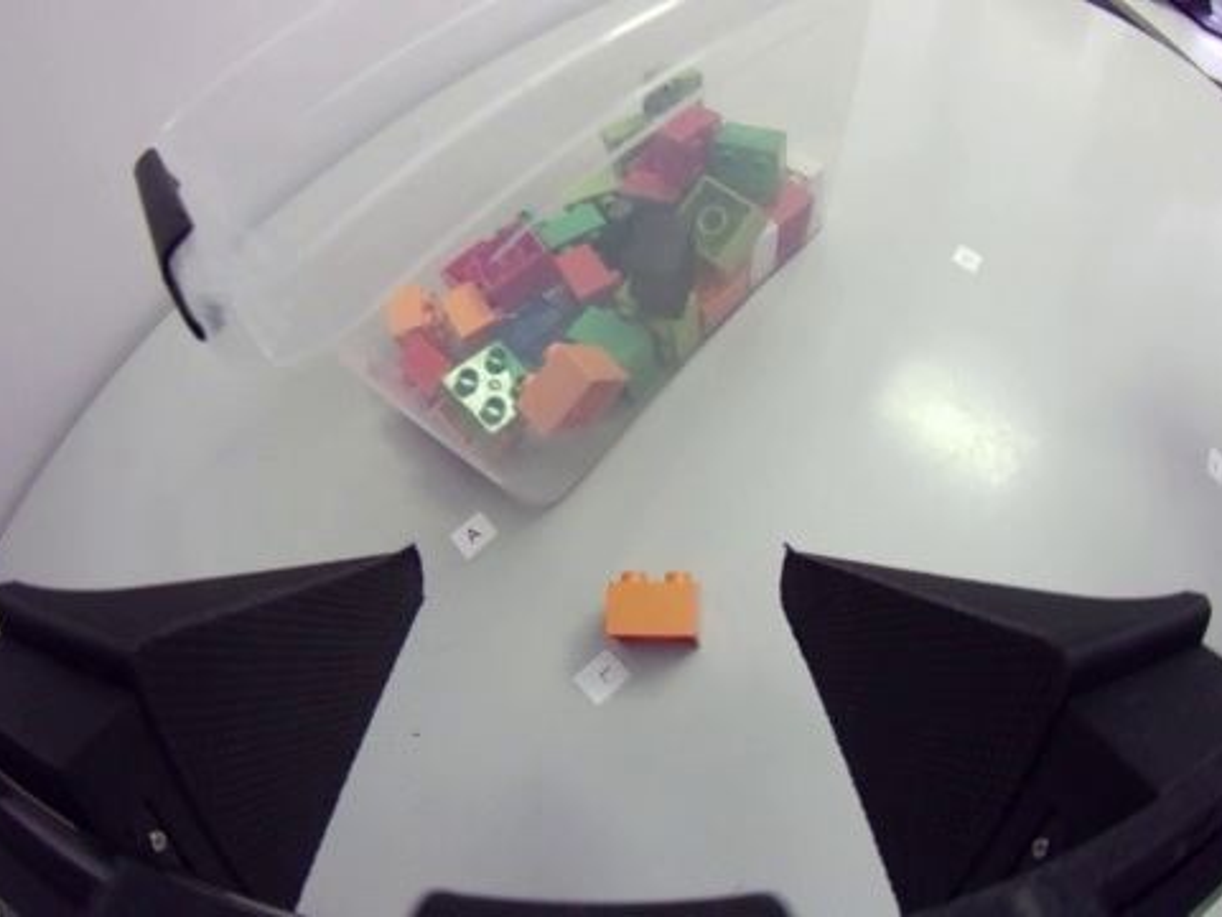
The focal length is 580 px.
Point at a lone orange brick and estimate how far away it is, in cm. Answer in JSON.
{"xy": [655, 607], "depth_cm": 18.7}
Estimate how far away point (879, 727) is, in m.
0.063
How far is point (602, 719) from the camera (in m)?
0.199
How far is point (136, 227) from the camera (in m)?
0.350
